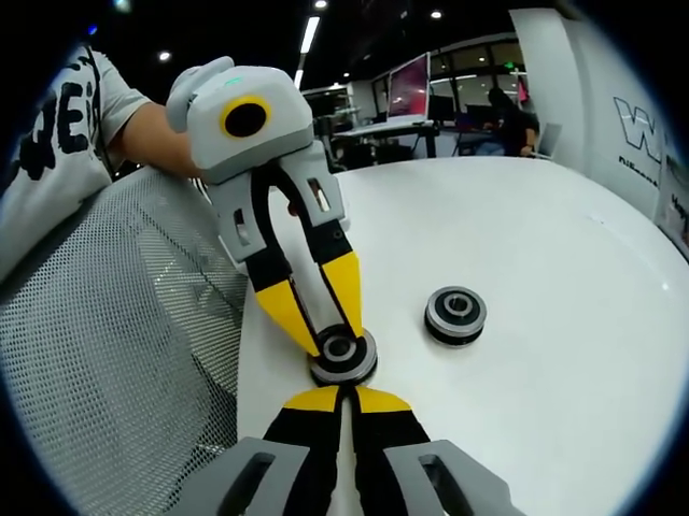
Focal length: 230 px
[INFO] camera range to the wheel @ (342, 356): 5 in
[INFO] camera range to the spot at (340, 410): 4 in
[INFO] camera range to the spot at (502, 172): 17 in
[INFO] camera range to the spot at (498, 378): 4 in
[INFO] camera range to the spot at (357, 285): 5 in
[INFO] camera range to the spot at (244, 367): 6 in
